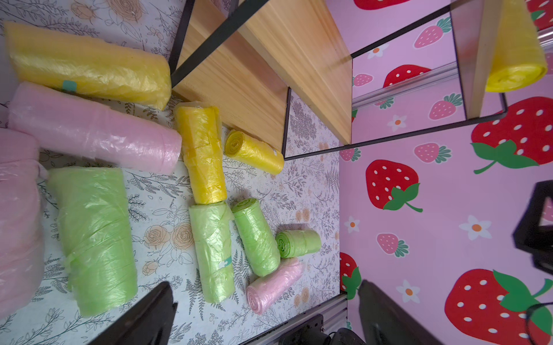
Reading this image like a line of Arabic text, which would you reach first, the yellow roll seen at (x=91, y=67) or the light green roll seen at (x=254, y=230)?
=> the light green roll
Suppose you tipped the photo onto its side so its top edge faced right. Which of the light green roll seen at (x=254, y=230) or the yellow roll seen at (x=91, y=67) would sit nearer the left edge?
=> the light green roll
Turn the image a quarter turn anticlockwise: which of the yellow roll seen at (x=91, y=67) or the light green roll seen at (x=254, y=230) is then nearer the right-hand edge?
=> the light green roll
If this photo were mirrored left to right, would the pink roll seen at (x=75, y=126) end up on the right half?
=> yes
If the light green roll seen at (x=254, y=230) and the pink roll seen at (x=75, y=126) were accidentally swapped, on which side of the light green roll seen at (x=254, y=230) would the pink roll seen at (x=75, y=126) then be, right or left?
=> right
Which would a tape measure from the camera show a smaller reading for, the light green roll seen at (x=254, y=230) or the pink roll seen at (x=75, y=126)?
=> the pink roll
